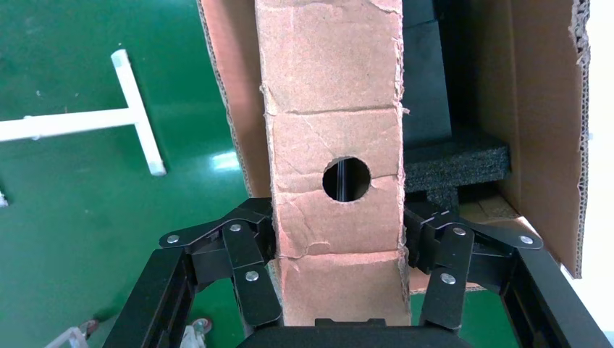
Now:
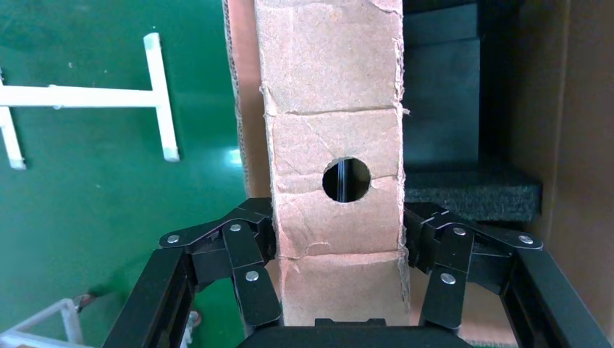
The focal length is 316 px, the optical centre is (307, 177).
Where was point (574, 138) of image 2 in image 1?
[528, 101]
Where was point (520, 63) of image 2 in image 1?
[476, 38]
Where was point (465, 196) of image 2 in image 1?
[443, 165]
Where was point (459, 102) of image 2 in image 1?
[427, 81]
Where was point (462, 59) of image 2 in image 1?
[424, 41]
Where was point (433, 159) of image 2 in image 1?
[411, 136]
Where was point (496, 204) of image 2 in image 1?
[471, 168]
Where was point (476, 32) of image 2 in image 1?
[434, 15]
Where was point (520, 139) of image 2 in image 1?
[485, 107]
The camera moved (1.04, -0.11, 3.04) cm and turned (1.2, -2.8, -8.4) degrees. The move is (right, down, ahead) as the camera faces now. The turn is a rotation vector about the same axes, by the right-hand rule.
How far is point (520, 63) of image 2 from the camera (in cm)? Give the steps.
Match in image 1: (476, 38)
Lens distortion: small
Without the rotation = (476, 38) rotated by (-1.2, 2.8, 8.4) degrees = (514, 70)
Parallax in y = 70 - 63 = 7 px, too small to triangulate
Depth ≈ 40.4 cm
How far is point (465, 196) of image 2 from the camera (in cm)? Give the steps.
Match in image 1: (443, 165)
Lens distortion: small
Without the rotation = (443, 165) rotated by (-1.2, 2.8, 8.4) degrees = (461, 193)
Parallax in x = 461 - 465 = -4 px, too small to triangulate
Depth ≈ 37.3 cm
